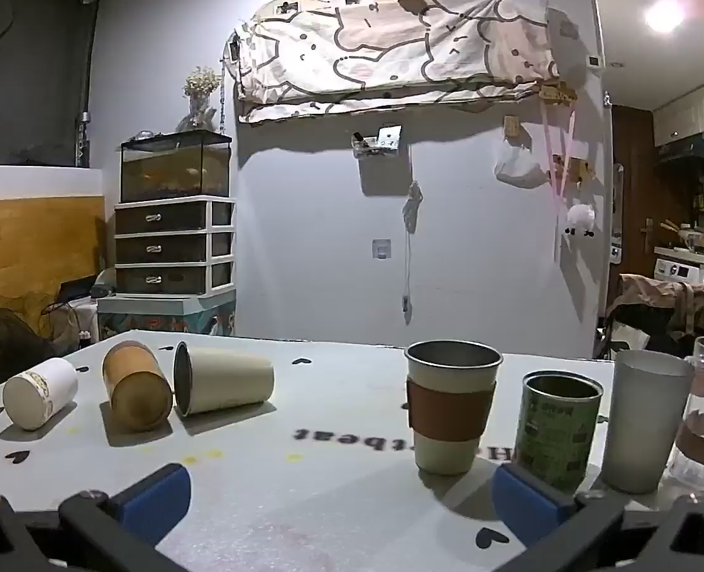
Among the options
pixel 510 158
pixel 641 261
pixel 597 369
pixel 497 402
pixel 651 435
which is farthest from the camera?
pixel 641 261

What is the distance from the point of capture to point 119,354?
1.593ft

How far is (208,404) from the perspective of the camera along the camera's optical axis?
0.472 meters

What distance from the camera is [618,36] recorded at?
180.1cm

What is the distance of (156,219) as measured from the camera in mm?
1260

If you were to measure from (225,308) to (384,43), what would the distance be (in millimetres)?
940

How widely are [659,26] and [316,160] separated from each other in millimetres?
1744

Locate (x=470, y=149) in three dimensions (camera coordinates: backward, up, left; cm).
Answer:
(-126.6, 39.5, -33.3)

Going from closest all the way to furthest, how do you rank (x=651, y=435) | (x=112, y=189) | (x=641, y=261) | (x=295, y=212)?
(x=651, y=435)
(x=295, y=212)
(x=112, y=189)
(x=641, y=261)

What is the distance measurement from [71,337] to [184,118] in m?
0.794

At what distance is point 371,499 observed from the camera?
337 mm

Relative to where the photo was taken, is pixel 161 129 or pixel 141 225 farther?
pixel 161 129

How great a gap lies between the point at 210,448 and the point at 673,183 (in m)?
3.683

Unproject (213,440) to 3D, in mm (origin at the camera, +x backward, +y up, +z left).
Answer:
(-430, -150, 138)

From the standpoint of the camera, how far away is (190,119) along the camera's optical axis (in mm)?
1335

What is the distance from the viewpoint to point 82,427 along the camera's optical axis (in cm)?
43.8

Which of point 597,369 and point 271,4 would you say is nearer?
point 597,369

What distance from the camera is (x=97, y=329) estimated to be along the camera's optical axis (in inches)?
48.70

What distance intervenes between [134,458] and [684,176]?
381.0 centimetres

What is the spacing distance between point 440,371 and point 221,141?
47.81 inches

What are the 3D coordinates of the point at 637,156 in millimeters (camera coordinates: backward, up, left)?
(-2940, 1037, -2113)

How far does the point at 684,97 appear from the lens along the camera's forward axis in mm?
2298

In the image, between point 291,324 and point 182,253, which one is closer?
point 182,253
